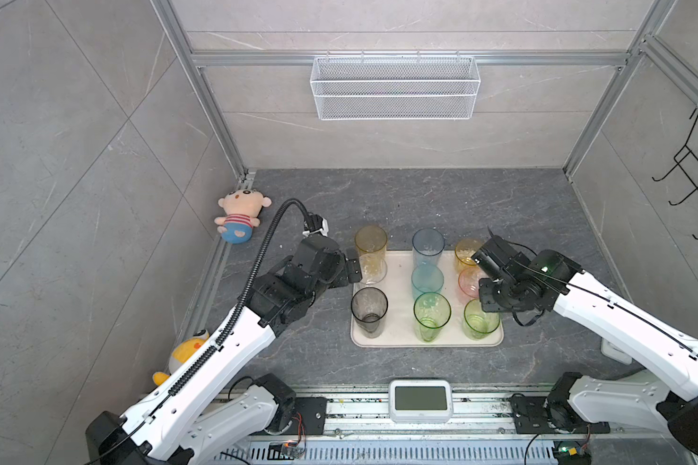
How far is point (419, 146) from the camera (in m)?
1.204
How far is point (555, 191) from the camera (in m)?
1.191
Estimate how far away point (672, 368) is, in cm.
41.9
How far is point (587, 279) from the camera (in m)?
0.508
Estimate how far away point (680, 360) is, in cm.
41.8
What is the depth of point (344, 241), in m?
1.046
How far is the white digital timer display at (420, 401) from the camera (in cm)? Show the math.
Opposite edges: (389, 401), (452, 401)
Physical size ≈ 13.5 cm
Size in the image = 452 - 389 = 63 px
Focal length ≈ 340 px
Distance from the camera = focal length * physical size / size in the image = 340 * 13.5 / 63 = 72.9 cm
